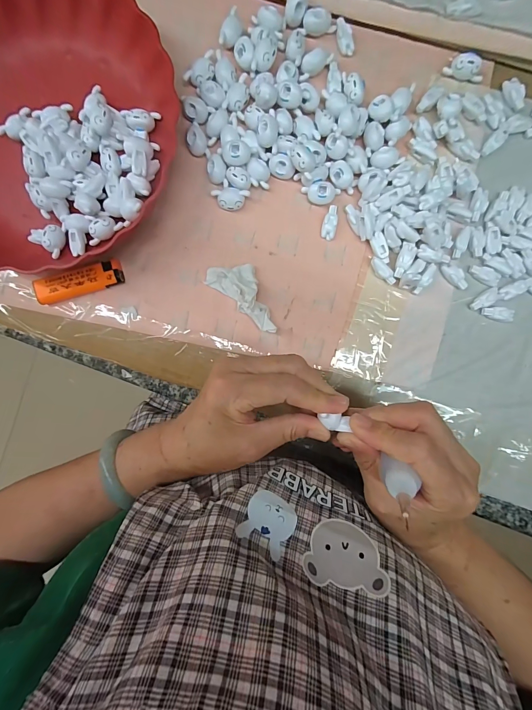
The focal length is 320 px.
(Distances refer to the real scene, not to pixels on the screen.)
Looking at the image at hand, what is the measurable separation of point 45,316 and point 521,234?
448mm

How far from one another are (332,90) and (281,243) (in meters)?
0.140

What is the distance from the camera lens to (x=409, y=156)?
291 millimetres

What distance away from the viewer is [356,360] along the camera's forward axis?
30.0 centimetres

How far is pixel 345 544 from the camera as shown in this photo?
200 mm

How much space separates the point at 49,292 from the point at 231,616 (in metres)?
0.295

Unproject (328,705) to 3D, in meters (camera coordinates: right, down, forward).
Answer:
(0.025, 0.139, 0.126)

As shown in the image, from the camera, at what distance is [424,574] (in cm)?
20.8

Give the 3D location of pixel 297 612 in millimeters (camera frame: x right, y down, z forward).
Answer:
(15, 125, 154)

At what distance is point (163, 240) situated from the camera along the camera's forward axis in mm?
304

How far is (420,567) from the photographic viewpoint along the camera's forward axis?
20.9 cm

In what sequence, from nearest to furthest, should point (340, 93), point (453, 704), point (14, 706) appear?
1. point (14, 706)
2. point (453, 704)
3. point (340, 93)

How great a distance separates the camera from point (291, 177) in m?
0.289

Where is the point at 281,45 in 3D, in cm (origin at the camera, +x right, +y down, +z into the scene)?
(1.4, -27.8, 28.6)

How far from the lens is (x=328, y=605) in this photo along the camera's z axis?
0.561 feet

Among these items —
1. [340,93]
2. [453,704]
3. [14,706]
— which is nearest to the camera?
[14,706]

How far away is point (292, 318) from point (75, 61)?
317 mm

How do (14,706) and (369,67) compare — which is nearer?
(14,706)

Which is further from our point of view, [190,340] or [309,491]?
[190,340]

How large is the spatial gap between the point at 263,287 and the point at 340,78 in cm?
19.6

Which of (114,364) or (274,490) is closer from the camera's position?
(274,490)

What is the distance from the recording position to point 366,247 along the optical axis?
0.970ft

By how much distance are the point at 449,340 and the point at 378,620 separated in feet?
0.753
